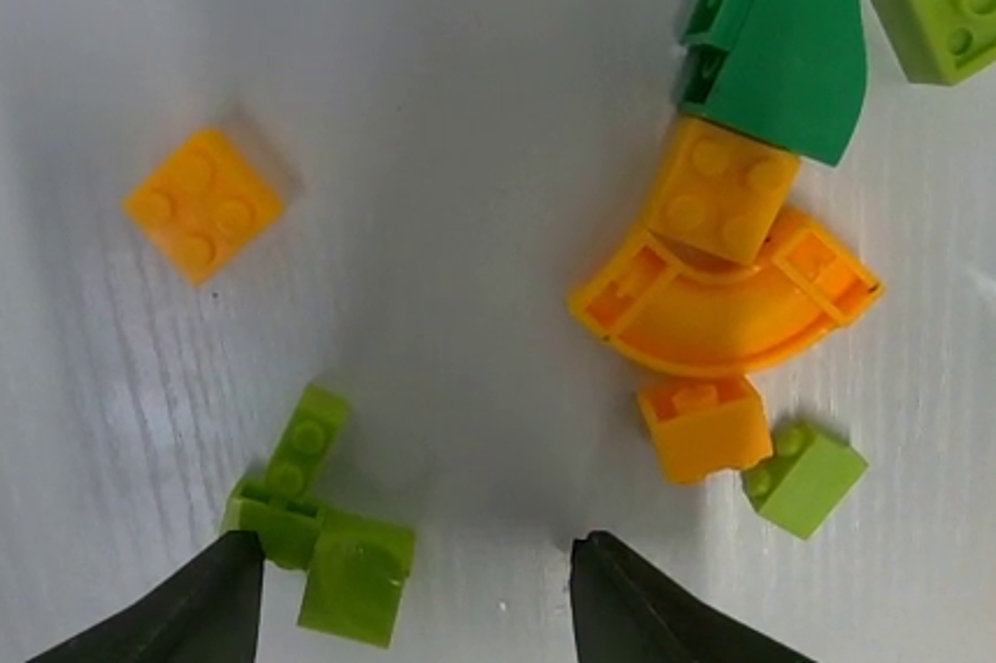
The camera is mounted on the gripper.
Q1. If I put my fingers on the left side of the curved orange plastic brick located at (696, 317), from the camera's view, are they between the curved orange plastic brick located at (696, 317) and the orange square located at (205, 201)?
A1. yes

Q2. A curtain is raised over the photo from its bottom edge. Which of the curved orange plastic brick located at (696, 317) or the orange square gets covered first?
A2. the curved orange plastic brick

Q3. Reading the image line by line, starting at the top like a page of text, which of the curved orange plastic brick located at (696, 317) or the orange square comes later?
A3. the curved orange plastic brick

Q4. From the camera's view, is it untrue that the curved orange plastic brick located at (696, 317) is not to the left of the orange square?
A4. no

